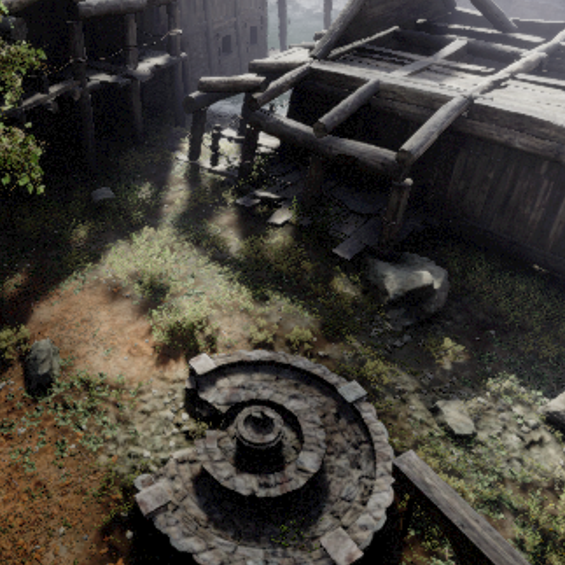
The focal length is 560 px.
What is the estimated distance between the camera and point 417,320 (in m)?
12.7

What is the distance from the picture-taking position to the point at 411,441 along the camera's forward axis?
1054cm

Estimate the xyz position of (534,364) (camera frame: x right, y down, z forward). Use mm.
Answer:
(4731, 1481, 12191)

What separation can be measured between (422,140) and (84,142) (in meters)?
9.73

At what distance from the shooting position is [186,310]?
1199 cm

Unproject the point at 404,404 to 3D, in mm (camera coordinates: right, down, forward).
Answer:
(2119, 2149, 11150)

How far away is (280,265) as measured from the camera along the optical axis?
13714mm

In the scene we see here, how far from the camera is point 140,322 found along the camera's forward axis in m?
12.0

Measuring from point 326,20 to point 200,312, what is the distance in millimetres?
20578

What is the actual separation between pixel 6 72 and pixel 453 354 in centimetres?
1068

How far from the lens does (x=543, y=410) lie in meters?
11.2

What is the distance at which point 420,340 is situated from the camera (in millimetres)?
12421

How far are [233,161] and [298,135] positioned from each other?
122 inches

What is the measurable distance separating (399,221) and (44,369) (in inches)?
334

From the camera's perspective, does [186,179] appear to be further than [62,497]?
Yes

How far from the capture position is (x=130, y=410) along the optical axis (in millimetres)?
10291

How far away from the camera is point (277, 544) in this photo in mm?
8493

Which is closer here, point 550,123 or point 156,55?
point 550,123

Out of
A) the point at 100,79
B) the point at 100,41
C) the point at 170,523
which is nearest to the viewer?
the point at 170,523

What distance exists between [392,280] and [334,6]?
35.3 meters

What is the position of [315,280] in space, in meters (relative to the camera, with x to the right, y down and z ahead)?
(0.71, -0.10, 13.70)

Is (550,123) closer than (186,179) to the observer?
Yes

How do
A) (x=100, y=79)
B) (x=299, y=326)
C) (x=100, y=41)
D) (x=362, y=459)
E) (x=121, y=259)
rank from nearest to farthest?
(x=362, y=459) → (x=299, y=326) → (x=121, y=259) → (x=100, y=79) → (x=100, y=41)
